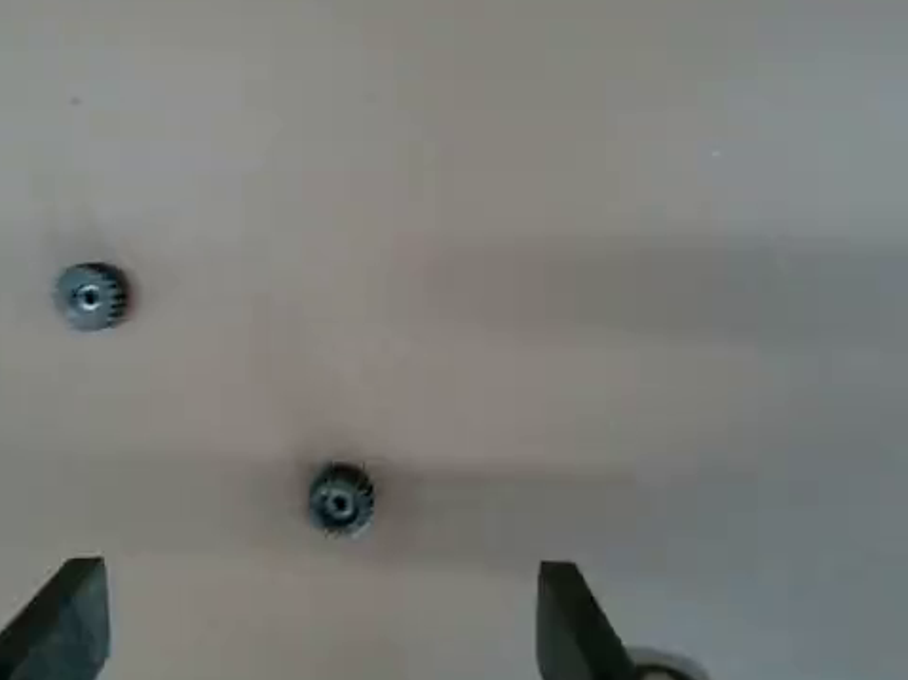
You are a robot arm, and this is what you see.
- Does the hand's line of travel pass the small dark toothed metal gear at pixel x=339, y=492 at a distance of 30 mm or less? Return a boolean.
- True
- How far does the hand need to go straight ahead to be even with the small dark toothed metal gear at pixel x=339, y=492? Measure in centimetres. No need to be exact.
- 8 cm.
